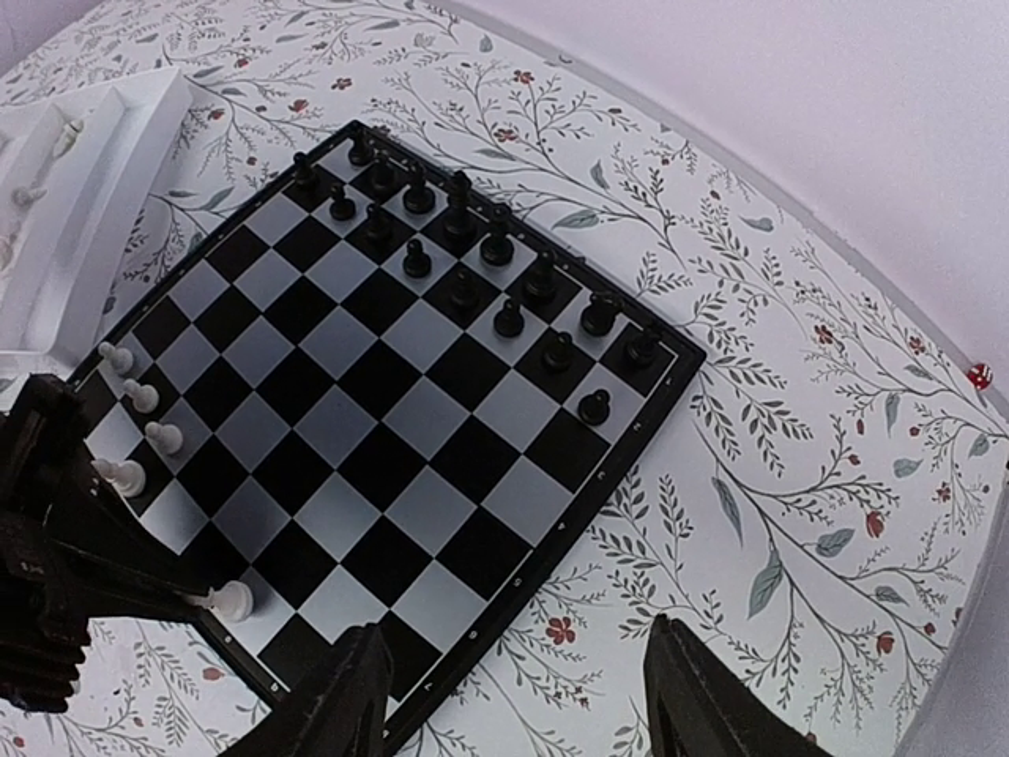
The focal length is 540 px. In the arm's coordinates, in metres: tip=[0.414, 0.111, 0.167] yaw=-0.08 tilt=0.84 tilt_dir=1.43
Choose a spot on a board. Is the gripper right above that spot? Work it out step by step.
Board: at (387, 466)
Where the gripper would land: (490, 616)
Error right in the picture ~ -0.048 m
Error up in the picture ~ 0.070 m
Picture right, in the arm's axes = (cos(yaw), sin(yaw)) = (cos(-0.08), sin(-0.08)) = (0.997, -0.080)
Picture up, in the arm's axes = (-sin(yaw), cos(yaw)) = (0.080, 0.997)
Move = error right * picture right + error up * picture up = -0.048 * (0.997, -0.080) + 0.070 * (0.080, 0.997) = (-0.042, 0.074) m
Target = tip + move = (0.414, 0.111) + (-0.042, 0.074) = (0.372, 0.185) m
Distance to move = sqrt((-0.042)**2 + 0.074**2) = 0.085 m
Lined up (within 0.02 m)? 0.085 >= 0.02, so no
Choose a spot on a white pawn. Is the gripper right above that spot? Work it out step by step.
White pawn: at (145, 398)
Where the gripper would land: (490, 616)
Error right in the picture ~ -0.185 m
Error up in the picture ~ 0.098 m
Picture right, in the arm's axes = (cos(yaw), sin(yaw)) = (cos(-0.08), sin(-0.08)) = (0.997, -0.080)
Picture up, in the arm's axes = (-sin(yaw), cos(yaw)) = (0.080, 0.997)
Move = error right * picture right + error up * picture up = -0.185 * (0.997, -0.080) + 0.098 * (0.080, 0.997) = (-0.177, 0.113) m
Target = tip + move = (0.414, 0.111) + (-0.177, 0.113) = (0.237, 0.224) m
Distance to move = sqrt((-0.177)**2 + 0.113**2) = 0.210 m
Lined up (within 0.02 m)? 0.210 >= 0.02, so no
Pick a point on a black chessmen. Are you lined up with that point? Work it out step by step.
Black chessmen: at (495, 248)
Where the gripper would land: (490, 616)
Error right in the picture ~ 0.004 m
Error up in the picture ~ 0.188 m
Picture right, in the arm's axes = (cos(yaw), sin(yaw)) = (cos(-0.08), sin(-0.08)) = (0.997, -0.080)
Picture up, in the arm's axes = (-sin(yaw), cos(yaw)) = (0.080, 0.997)
Move = error right * picture right + error up * picture up = 0.004 * (0.997, -0.080) + 0.188 * (0.080, 0.997) = (0.019, 0.187) m
Target = tip + move = (0.414, 0.111) + (0.019, 0.187) = (0.433, 0.298) m
Distance to move = sqrt(0.019**2 + 0.187**2) = 0.188 m
Lined up (within 0.02 m)? 0.188 >= 0.02, so no
